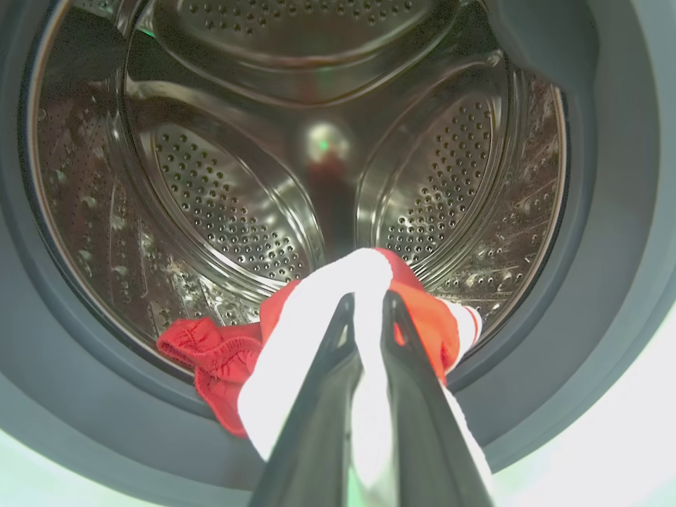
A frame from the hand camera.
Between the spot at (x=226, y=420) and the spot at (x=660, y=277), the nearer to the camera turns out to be the spot at (x=660, y=277).
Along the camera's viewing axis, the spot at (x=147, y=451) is 0.19 m out.
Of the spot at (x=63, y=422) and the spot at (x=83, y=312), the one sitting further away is the spot at (x=83, y=312).
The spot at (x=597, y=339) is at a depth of 0.13 m.
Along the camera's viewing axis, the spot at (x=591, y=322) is 0.13 m out.
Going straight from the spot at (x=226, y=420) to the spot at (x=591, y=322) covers 0.21 m.
